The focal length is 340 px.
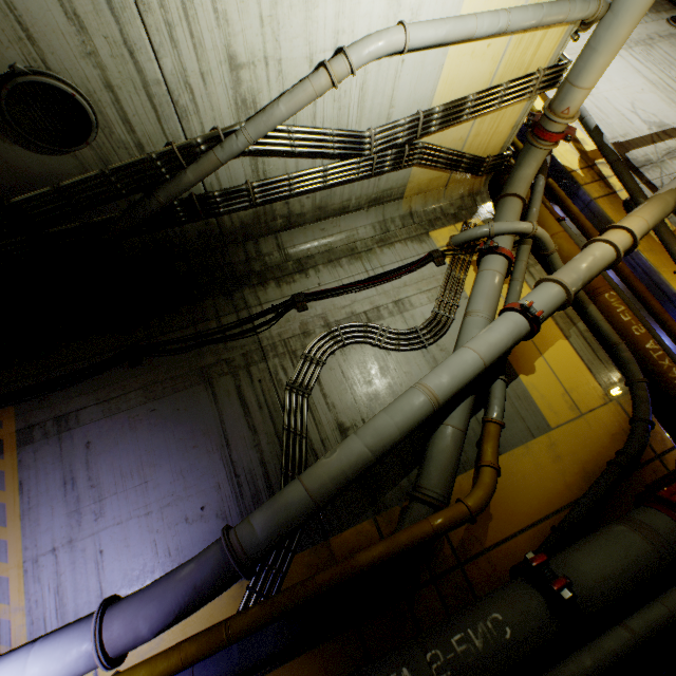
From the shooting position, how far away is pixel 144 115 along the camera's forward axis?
13.0 feet

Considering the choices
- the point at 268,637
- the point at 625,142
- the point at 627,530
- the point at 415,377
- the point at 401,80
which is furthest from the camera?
the point at 625,142

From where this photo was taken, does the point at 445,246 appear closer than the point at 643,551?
No

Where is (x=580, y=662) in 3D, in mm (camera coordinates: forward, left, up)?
(3213, -2304, -3087)

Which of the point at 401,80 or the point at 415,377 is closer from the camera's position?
the point at 401,80

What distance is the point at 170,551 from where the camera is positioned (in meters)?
4.73

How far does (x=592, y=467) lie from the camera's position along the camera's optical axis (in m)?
5.56

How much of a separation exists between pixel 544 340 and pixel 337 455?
473 cm

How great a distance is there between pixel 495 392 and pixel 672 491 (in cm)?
242

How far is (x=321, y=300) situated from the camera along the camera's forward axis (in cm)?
649

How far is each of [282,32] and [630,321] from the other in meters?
7.40

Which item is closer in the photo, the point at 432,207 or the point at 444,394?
the point at 444,394

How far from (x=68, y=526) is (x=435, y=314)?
668 centimetres

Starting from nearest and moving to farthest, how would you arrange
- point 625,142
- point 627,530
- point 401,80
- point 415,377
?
point 627,530, point 401,80, point 415,377, point 625,142

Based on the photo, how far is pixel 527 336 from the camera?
535 centimetres

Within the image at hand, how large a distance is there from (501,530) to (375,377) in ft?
9.76

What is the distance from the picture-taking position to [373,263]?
691 centimetres

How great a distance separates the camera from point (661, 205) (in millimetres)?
6367

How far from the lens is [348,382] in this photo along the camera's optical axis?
587 cm

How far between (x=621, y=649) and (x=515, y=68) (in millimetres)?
7581

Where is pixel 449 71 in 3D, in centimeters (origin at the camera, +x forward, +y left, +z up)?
(497, -164, 392)

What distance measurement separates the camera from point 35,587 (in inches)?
176

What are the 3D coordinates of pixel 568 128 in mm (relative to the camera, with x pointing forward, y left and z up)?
(6348, -4334, 3938)
